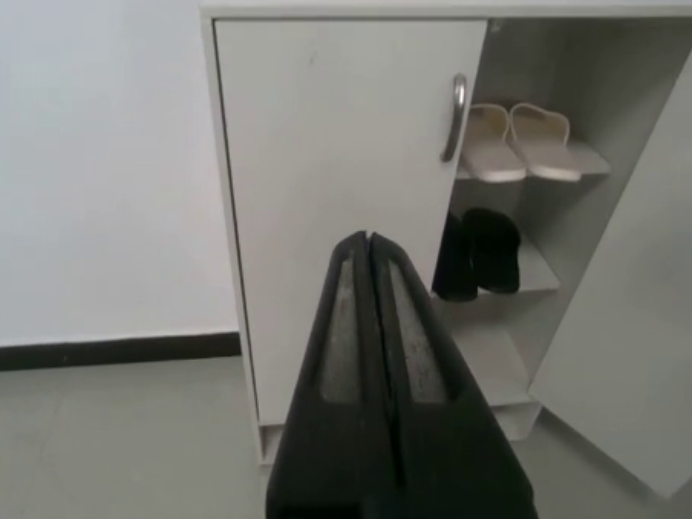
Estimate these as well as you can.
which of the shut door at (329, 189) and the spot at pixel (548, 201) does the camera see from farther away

The spot at pixel (548, 201)

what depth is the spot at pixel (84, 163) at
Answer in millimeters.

760 mm

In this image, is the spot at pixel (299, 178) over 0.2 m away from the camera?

Yep

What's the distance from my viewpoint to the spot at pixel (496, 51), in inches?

30 in

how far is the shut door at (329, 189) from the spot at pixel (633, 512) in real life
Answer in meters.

0.84 m

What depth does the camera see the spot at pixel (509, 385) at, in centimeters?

91 cm

